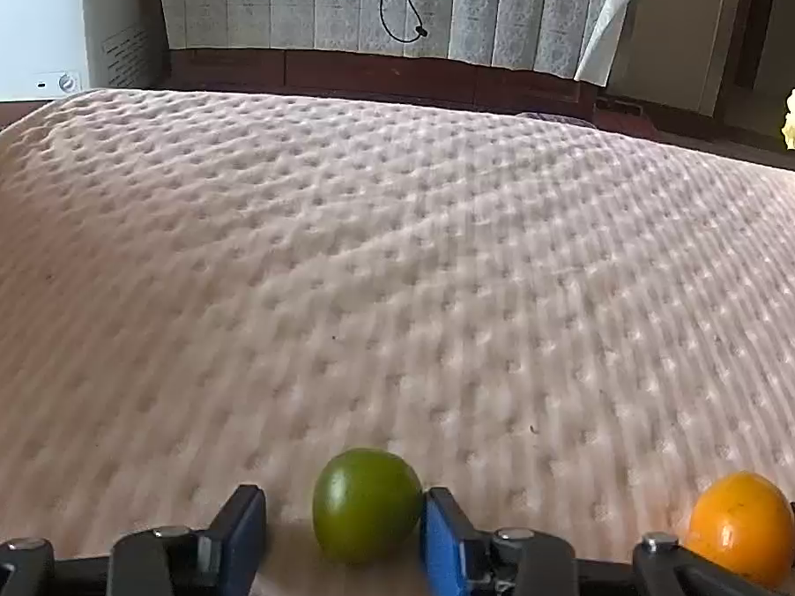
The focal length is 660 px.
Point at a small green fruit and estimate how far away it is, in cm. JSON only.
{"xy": [367, 498], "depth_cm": 15.6}
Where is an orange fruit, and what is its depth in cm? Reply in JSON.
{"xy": [739, 522], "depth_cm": 14.7}
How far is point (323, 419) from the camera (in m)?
0.205
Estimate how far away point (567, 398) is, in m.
0.217
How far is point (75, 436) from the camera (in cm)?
19.0
